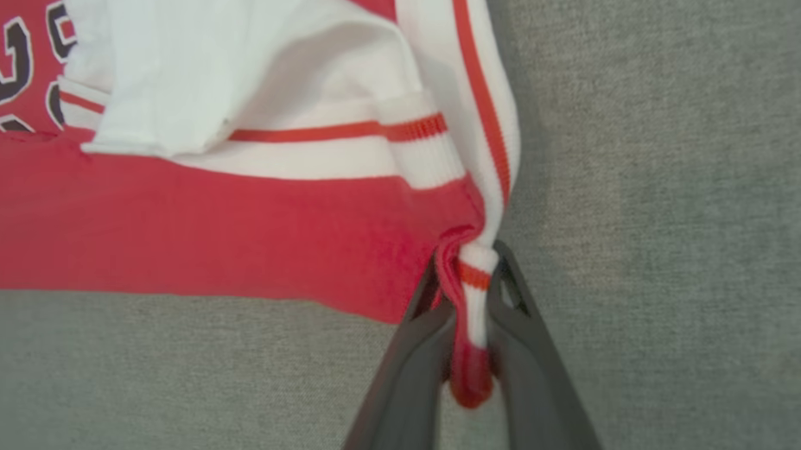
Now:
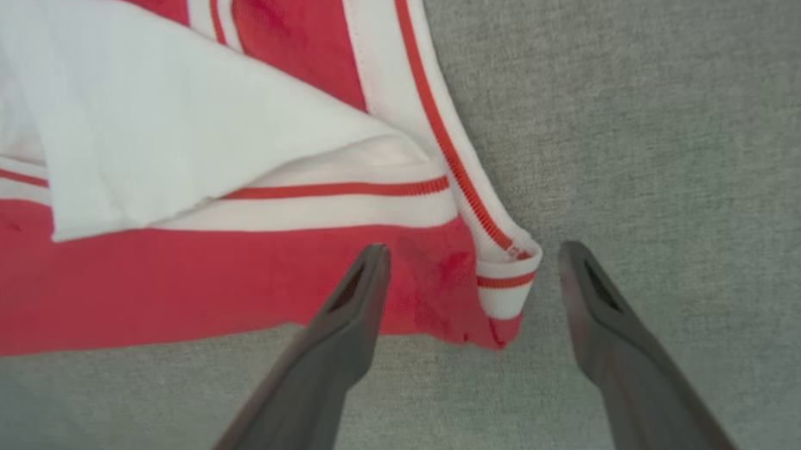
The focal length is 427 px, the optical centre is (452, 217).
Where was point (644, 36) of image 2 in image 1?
out of view
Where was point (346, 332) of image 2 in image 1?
on the gripper
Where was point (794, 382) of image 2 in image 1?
out of view
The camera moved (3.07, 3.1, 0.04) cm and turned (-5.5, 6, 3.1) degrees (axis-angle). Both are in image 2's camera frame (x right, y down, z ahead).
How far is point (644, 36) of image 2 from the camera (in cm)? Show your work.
In image 1: out of view, so can't triangulate
Depth: about 10.9 cm
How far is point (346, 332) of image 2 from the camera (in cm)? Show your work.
In image 1: it moves with the camera, so can't triangulate
Depth: about 8.0 cm
